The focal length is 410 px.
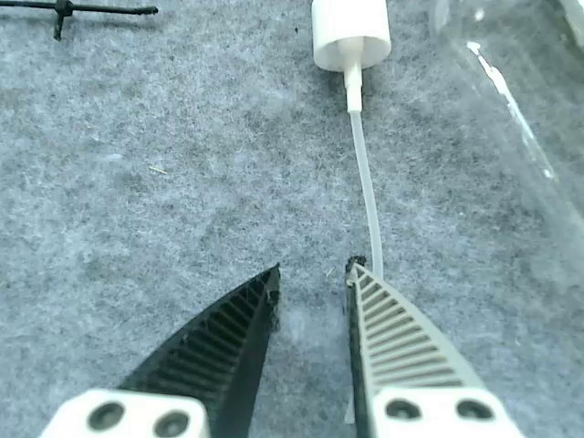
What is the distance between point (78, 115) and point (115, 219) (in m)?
0.04

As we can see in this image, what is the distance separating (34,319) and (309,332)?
9.6 cm

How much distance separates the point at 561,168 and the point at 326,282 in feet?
0.26

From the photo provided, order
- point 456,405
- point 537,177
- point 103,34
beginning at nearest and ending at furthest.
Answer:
point 456,405 < point 537,177 < point 103,34

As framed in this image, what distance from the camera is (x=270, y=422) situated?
128 mm

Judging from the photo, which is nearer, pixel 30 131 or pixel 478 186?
pixel 478 186

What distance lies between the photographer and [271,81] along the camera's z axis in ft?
0.45

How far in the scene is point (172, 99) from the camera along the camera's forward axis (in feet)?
0.46

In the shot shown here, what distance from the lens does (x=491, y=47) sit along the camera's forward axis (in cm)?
12.7

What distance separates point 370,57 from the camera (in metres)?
0.12

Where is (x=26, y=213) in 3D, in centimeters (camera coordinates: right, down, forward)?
(-9.3, -0.1, 14.6)

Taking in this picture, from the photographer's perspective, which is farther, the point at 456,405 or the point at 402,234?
the point at 402,234

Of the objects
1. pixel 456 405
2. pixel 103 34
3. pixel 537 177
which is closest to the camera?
pixel 456 405

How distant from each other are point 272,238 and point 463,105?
7.2 cm

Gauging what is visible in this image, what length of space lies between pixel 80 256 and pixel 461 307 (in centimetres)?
12.5

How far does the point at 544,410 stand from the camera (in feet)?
0.40

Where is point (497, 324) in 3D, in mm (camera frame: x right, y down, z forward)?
(62, 32, 124)

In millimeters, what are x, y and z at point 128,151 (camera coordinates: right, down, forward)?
(-56, -23, 141)

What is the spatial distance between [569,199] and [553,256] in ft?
0.06

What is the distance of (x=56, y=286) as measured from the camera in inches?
5.60

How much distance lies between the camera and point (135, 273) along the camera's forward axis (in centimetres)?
13.8

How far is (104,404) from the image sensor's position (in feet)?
0.24

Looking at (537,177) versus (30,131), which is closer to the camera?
(537,177)
